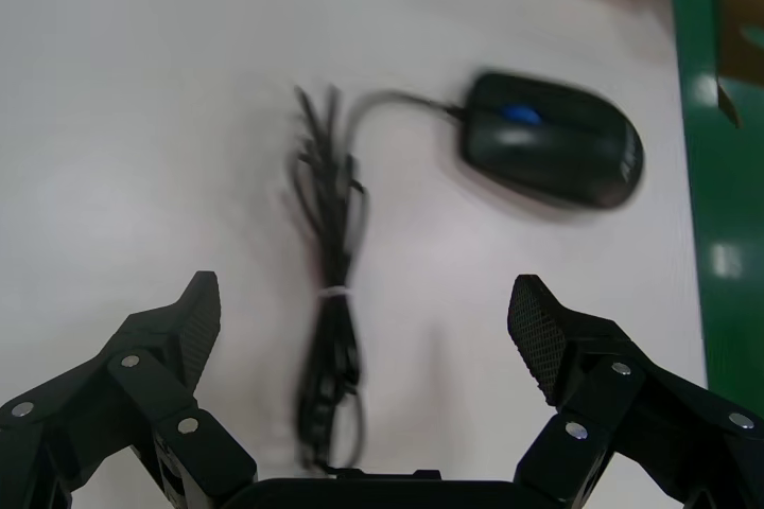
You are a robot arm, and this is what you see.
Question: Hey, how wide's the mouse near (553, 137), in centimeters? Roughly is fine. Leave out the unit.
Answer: 6

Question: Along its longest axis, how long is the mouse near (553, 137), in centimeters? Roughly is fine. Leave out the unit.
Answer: 11

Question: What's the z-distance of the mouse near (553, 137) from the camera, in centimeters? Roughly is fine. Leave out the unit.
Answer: 24

